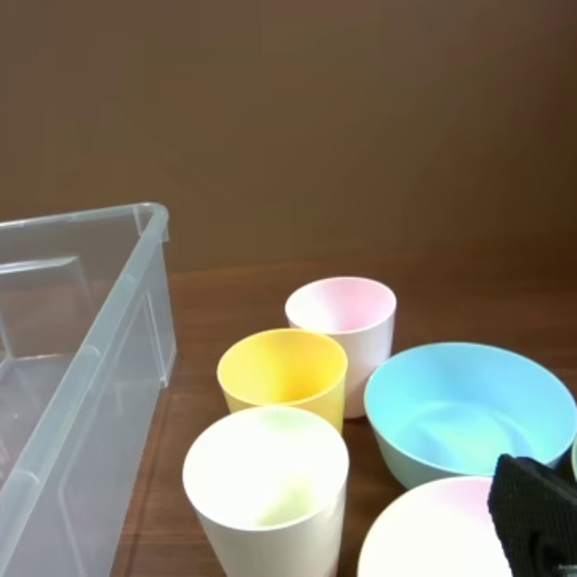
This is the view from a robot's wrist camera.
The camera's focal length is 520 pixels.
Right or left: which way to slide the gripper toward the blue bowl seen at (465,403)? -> right
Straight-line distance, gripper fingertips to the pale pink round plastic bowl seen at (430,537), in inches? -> about 8.1 inches
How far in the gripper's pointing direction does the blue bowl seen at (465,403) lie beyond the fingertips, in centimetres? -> about 22.6 centimetres
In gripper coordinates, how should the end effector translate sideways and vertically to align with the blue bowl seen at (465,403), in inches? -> right: 5.7 inches; down: 6.1 inches
